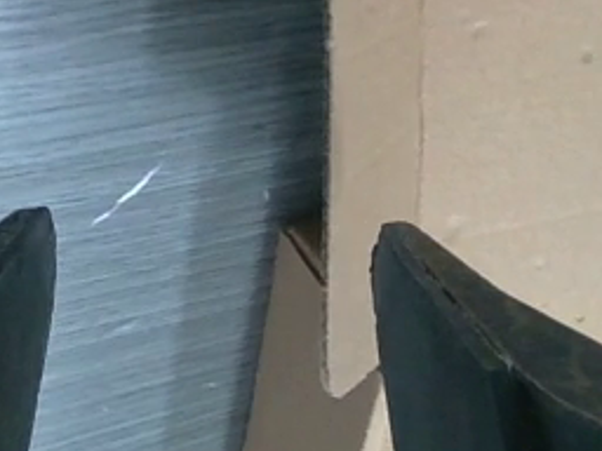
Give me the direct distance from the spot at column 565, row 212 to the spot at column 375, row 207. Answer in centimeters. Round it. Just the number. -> 7
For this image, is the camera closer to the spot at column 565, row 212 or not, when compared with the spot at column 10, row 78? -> No.
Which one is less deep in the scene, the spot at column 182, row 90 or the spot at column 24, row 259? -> spot at column 24, row 259
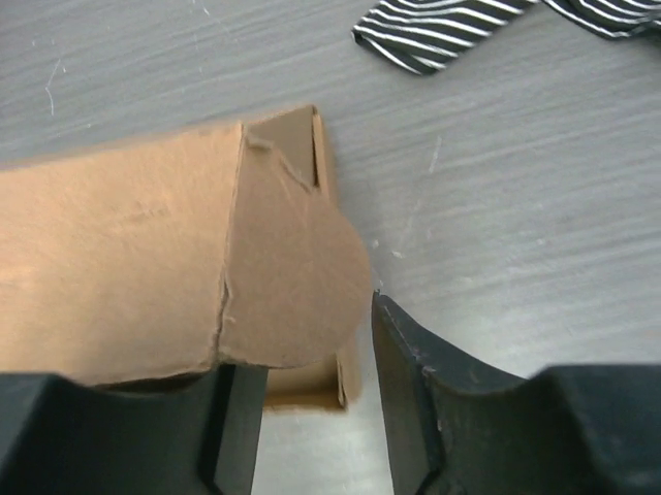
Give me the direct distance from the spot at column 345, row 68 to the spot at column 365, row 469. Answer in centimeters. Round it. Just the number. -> 30
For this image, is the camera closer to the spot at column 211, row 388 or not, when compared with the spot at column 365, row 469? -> Yes.
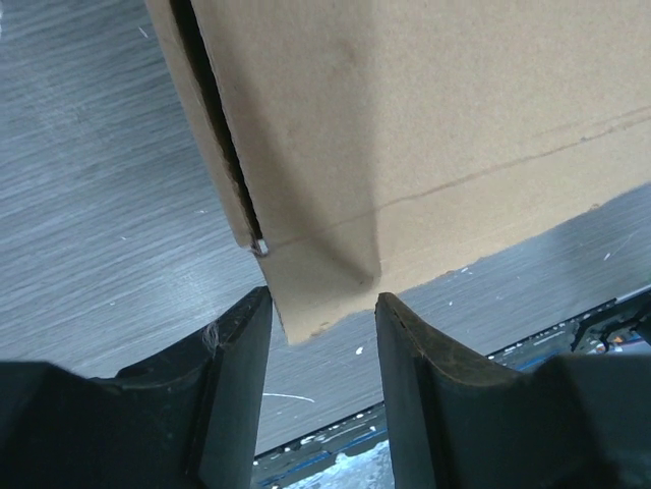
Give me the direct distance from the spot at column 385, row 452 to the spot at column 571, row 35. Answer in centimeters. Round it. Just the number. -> 49
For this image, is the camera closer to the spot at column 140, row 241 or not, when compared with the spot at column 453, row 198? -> No.
